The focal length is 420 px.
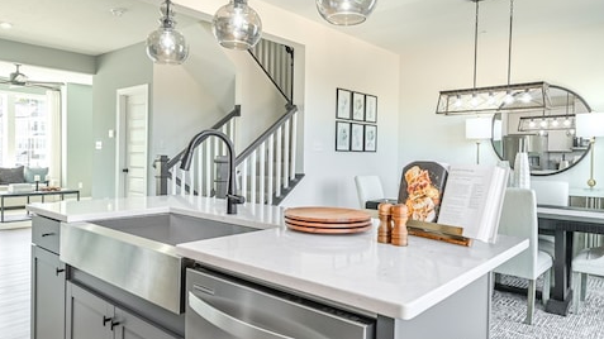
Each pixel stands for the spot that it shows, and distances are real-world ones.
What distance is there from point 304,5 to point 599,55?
3.36 meters

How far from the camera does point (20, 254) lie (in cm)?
460

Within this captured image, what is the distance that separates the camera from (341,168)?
522 cm

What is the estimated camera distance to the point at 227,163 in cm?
205

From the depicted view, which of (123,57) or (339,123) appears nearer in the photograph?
(339,123)

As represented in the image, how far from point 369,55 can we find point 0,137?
8.32m

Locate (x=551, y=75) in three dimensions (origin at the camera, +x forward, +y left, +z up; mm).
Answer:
(5053, -2960, 1118)

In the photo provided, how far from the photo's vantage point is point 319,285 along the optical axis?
87 cm

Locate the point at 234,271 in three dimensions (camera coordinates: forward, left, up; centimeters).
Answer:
(105, 17, -26)

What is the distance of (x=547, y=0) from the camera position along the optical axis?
4095mm

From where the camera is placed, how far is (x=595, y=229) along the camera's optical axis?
9.80ft

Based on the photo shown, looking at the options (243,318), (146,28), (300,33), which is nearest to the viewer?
(243,318)

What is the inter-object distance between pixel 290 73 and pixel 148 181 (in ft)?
8.08

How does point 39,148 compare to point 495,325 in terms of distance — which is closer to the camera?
point 495,325

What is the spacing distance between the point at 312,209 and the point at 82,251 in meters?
0.91

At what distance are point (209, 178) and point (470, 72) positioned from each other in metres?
3.68

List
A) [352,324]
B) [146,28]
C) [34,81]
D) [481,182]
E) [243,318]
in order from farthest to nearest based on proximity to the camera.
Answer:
[34,81] → [146,28] → [481,182] → [243,318] → [352,324]

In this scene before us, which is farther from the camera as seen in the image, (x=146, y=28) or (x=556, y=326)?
(x=146, y=28)

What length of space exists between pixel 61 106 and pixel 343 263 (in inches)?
401

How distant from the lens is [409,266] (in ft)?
3.32

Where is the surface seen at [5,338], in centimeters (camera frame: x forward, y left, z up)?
(258, 187, -107)

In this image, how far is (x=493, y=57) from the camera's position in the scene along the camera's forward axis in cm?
545

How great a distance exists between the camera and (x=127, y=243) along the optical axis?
1.39 meters
